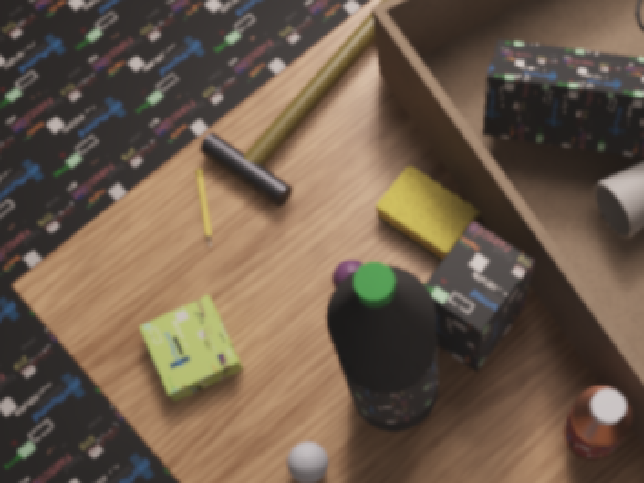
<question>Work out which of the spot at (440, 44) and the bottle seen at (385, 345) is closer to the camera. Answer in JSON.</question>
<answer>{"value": "bottle seen at (385, 345)"}</answer>
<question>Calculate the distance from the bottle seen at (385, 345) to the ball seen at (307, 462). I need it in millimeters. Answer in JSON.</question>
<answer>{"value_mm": 237}</answer>
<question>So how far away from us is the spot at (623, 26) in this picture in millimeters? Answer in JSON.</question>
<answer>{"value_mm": 1147}</answer>
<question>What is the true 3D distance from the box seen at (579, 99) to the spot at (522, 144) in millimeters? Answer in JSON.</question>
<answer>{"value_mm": 115}</answer>
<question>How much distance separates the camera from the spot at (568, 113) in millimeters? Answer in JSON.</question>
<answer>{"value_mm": 1015}</answer>
